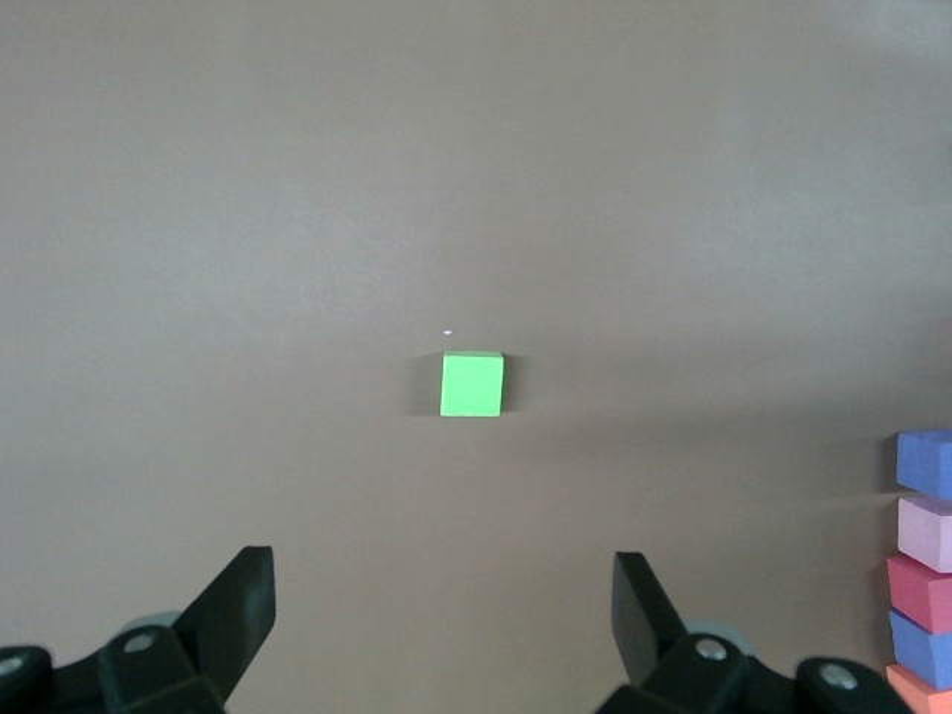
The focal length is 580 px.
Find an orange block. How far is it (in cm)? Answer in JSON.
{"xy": [911, 684], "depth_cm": 64.3}
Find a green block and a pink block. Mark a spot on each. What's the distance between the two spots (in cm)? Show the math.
Green block: at (470, 372), depth: about 57.0 cm
Pink block: at (924, 513), depth: about 62.3 cm
Gap across the image: about 51.7 cm
Depth gap = 62.3 - 57.0 = 5.3 cm
Total distance = sqrt(gap across the image^2 + depth gap^2) = sqrt(51.7^2 + 5.3^2) = 52.0 cm
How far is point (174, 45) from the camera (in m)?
0.59
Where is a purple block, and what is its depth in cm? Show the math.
Location: (924, 464)
Opposite edges: (924, 432), (924, 493)
Apparent span = 493 - 432 = 61 px
True span: about 6.7 cm
Distance from the camera = focal length * true span / apparent span = 580 * 6.7 / 61 = 63.7 cm
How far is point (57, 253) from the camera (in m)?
0.61
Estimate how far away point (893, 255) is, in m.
0.63
